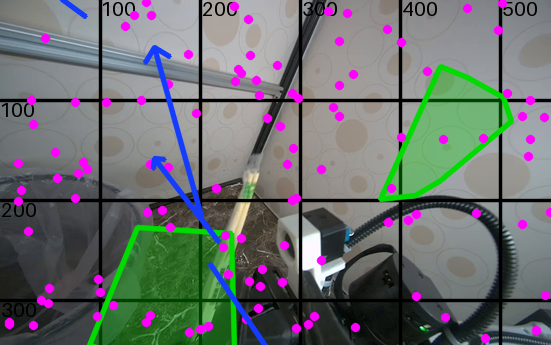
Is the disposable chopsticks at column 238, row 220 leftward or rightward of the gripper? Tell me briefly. Confirmed: left.
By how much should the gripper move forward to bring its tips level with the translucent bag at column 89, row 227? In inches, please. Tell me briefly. 8 in ahead.
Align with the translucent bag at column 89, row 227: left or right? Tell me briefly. Left, judging by the image.
